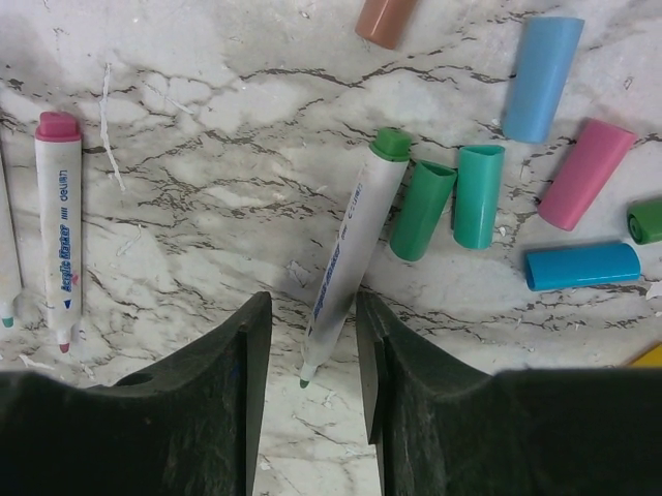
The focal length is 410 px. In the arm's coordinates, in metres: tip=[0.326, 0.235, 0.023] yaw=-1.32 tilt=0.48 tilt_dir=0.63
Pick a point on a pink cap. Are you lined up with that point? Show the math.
Pink cap: at (603, 145)
Where the gripper would land: (314, 298)
Gap right in the image ≈ 0.081 m
Gap up in the image ≈ 0.059 m
Image right, in the arm's axes = (cos(yaw), sin(yaw)) = (cos(-1.32), sin(-1.32)) = (0.248, -0.969)
Image up, in the arm's axes = (-sin(yaw), cos(yaw)) = (0.969, 0.248)
Move = gap right × image right + gap up × image up = 0.081 × (0.248, -0.969) + 0.059 × (0.969, 0.248) = (0.077, -0.064) m
New position = tip + move = (0.326, 0.235) + (0.077, -0.064) = (0.403, 0.171) m
Distance to move = √(0.077² + (-0.064)²) = 0.100 m
Lined up (within 0.02 m)? 0.100 ≥ 0.02, so no
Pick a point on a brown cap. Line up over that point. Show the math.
Brown cap: at (383, 20)
Where the gripper would land: (314, 298)
Gap right in the image ≈ 0.021 m
Gap up in the image ≈ 0.089 m
Image right, in the arm's axes = (cos(yaw), sin(yaw)) = (cos(-1.32), sin(-1.32)) = (0.248, -0.969)
Image up, in the arm's axes = (-sin(yaw), cos(yaw)) = (0.969, 0.248)
Move = gap right × image right + gap up × image up = 0.021 × (0.248, -0.969) + 0.089 × (0.969, 0.248) = (0.091, 0.002) m
New position = tip + move = (0.326, 0.235) + (0.091, 0.002) = (0.417, 0.237) m
Distance to move = √(0.091² + 0.002²) = 0.091 m
Lined up to begin with (within 0.02 m)? 0.091 ≥ 0.02, so no
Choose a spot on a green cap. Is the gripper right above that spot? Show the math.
Green cap: at (432, 180)
Where the gripper would land: (314, 298)
Gap right in the image ≈ 0.038 m
Gap up in the image ≈ 0.047 m
Image right, in the arm's axes = (cos(yaw), sin(yaw)) = (cos(-1.32), sin(-1.32)) = (0.248, -0.969)
Image up, in the arm's axes = (-sin(yaw), cos(yaw)) = (0.969, 0.248)
Move = gap right × image right + gap up × image up = 0.038 × (0.248, -0.969) + 0.047 × (0.969, 0.248) = (0.055, -0.025) m
New position = tip + move = (0.326, 0.235) + (0.055, -0.025) = (0.381, 0.210) m
Distance to move = √(0.055² + (-0.025)²) = 0.060 m
Lined up (within 0.02 m)? 0.060 ≥ 0.02, so no
